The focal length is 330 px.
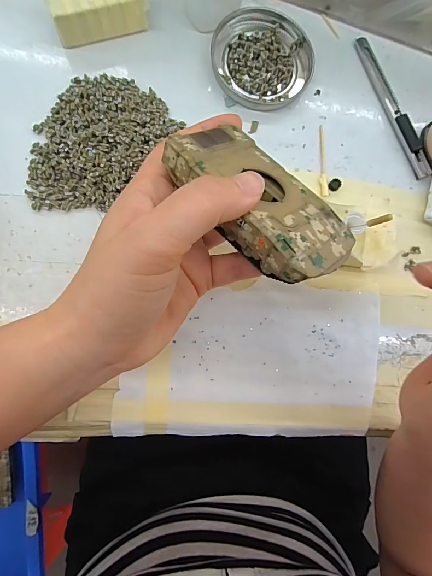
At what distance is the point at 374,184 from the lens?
26.6 cm

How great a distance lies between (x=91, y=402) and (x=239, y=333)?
11.0cm

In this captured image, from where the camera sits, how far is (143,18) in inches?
9.52

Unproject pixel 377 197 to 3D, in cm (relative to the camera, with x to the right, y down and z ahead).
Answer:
(13.0, -7.3, 26.3)

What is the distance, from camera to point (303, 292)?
243mm

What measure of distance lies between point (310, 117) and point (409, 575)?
37.4cm

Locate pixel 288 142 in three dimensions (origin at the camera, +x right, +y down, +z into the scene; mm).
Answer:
(57, -114, 260)

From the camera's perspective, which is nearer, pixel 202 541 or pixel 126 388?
pixel 126 388

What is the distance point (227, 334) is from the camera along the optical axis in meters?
0.233

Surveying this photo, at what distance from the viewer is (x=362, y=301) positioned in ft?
0.817

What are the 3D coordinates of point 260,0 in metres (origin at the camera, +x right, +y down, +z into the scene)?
(0.037, -0.235, 0.273)

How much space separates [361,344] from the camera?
245 mm

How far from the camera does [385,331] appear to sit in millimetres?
249

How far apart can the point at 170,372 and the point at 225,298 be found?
6.5cm

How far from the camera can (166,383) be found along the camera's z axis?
22.1cm

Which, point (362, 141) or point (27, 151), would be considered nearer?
point (27, 151)

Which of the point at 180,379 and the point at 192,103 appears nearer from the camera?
the point at 180,379

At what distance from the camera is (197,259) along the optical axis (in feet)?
0.616

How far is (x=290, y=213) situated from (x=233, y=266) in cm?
4.6

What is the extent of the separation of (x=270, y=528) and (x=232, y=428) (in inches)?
5.63

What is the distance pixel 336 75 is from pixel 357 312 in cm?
19.5
